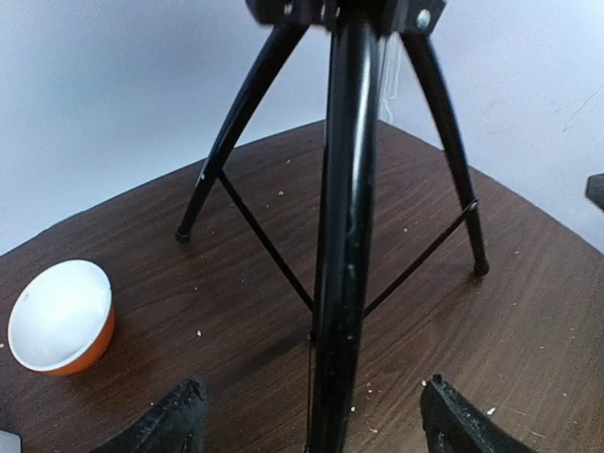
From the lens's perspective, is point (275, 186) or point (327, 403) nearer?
point (327, 403)

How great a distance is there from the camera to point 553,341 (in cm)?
26.2

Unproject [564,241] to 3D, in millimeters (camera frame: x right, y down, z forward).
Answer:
(391, 8, 381)

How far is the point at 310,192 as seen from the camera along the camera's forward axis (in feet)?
1.415

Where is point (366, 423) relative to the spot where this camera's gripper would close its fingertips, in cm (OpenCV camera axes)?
(4.3, 9.5, 12.4)

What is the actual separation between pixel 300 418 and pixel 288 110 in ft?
1.670

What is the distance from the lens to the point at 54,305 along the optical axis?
0.240 meters

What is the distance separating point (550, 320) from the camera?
0.924ft

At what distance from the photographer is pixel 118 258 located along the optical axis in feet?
1.090

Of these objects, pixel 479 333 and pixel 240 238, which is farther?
pixel 240 238

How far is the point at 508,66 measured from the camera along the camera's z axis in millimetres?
426

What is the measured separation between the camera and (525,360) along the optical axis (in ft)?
0.820

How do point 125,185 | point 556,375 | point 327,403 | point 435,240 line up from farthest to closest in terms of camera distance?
point 125,185, point 435,240, point 556,375, point 327,403

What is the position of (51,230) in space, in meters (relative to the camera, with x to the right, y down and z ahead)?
(-0.385, -0.008, 0.362)

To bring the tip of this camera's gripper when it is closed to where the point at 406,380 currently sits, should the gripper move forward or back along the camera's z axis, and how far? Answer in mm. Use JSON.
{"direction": "forward", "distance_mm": 150}

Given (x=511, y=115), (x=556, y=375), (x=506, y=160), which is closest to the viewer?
(x=556, y=375)

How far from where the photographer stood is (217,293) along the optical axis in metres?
0.305

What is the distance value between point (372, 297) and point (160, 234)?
0.261 metres

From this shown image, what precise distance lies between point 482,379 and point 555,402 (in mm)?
88

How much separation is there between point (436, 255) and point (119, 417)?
0.366 metres

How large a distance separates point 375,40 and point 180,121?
1.426 ft

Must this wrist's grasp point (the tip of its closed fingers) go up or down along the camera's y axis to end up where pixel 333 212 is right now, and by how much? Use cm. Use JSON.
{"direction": "up", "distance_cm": 5.8}

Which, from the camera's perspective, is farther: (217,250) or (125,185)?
(125,185)

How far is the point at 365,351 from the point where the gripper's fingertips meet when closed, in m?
0.185

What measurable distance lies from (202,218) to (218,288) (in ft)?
0.383

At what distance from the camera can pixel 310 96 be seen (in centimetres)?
57.4

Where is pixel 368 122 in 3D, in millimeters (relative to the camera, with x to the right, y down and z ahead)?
(16, -31, 82)
